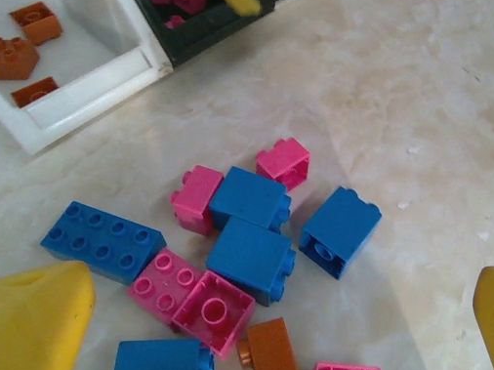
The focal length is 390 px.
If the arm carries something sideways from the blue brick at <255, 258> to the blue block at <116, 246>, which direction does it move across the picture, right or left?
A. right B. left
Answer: B
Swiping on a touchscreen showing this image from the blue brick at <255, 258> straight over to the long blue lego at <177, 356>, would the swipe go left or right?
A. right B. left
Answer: B
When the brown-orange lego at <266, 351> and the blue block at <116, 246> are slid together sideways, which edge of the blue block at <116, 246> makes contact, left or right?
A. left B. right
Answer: B
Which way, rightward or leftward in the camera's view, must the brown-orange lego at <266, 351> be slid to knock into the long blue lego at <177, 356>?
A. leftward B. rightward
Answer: A
